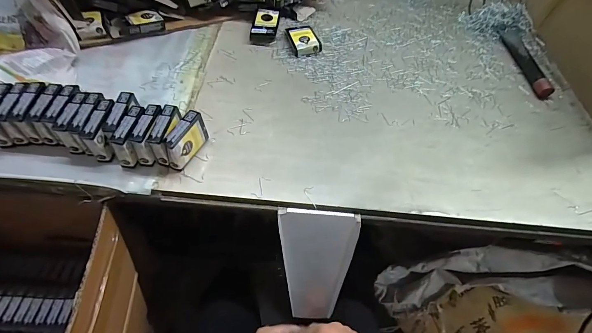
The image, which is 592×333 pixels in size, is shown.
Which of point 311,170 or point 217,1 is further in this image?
point 217,1

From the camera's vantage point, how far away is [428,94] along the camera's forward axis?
1.921ft

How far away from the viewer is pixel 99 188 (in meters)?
0.429

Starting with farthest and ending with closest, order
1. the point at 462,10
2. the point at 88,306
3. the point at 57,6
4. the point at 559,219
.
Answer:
the point at 462,10
the point at 57,6
the point at 559,219
the point at 88,306

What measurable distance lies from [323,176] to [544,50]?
2.101 ft

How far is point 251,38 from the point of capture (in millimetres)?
647

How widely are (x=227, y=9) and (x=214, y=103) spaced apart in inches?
10.87

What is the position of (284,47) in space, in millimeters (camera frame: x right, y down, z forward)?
(-25, -251, 647)

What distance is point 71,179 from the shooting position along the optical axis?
0.422 meters

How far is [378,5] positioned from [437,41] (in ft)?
0.614

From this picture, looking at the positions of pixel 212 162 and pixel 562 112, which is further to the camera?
pixel 562 112

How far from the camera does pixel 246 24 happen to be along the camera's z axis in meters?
0.690

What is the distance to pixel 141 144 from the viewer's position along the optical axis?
41.3 cm

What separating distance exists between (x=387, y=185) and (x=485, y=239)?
35.8cm

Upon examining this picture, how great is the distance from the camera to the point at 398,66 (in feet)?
2.073

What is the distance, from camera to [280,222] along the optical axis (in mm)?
435

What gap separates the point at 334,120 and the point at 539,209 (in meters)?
0.345

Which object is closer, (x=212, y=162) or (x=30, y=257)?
(x=212, y=162)

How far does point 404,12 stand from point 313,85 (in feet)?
1.224

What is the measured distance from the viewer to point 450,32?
0.726 m

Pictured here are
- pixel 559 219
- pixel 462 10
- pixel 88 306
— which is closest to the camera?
pixel 88 306

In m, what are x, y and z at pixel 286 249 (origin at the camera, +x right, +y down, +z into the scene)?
(-0.014, 0.123, 0.450)

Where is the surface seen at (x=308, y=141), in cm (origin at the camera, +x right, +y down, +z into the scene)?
(2.1, -4.1, 50.7)
